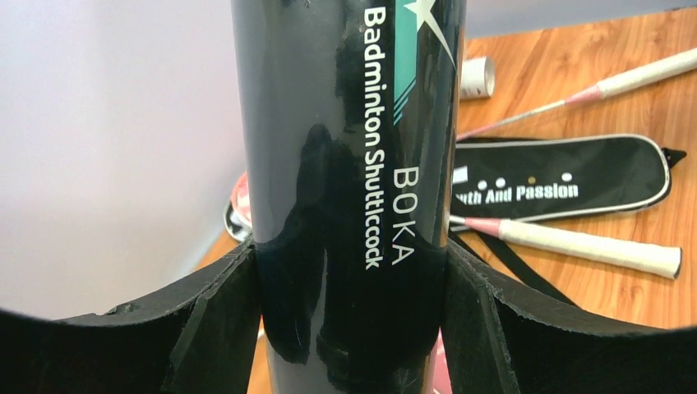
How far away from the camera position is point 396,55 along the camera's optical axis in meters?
0.083

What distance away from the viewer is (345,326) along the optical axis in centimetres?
10.5

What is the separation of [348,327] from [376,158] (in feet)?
0.167

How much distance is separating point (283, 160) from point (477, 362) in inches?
3.02

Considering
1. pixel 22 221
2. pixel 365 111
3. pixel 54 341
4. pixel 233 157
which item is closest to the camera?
pixel 54 341

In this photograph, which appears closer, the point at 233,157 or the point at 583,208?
the point at 583,208

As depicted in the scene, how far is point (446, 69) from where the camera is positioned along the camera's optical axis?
0.090 m

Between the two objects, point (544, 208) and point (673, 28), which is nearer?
point (544, 208)

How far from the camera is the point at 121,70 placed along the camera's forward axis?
566mm

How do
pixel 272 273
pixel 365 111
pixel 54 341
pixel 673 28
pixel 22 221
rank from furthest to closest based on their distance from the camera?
1. pixel 673 28
2. pixel 22 221
3. pixel 272 273
4. pixel 365 111
5. pixel 54 341

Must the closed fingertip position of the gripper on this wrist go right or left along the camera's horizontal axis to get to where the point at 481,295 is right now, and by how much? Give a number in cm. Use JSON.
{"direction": "right", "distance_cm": 3.5}

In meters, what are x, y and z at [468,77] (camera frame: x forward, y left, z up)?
(0.592, -0.190, 0.206)

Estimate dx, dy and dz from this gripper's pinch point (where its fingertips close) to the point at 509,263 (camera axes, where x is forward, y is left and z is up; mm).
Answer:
(264, -181, -56)

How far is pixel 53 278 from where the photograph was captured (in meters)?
0.535

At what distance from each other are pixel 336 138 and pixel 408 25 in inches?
1.22

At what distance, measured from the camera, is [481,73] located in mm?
581

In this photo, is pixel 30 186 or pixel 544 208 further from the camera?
pixel 30 186

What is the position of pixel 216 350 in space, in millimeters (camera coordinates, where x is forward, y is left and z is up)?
(91, 36, -39)

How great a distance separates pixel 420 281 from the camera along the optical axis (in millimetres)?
108

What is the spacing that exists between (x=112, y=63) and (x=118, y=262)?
0.326m

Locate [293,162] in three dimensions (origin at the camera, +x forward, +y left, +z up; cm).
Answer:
(9.4, 1.6, 1.0)

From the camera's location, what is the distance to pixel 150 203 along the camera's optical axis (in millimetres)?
624

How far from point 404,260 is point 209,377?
5.9 centimetres

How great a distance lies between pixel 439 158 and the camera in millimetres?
99

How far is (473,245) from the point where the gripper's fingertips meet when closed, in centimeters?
33.6

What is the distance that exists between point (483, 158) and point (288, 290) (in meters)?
0.463

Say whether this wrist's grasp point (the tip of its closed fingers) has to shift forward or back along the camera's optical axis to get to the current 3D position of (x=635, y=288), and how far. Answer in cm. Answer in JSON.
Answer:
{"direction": "forward", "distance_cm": 19.4}
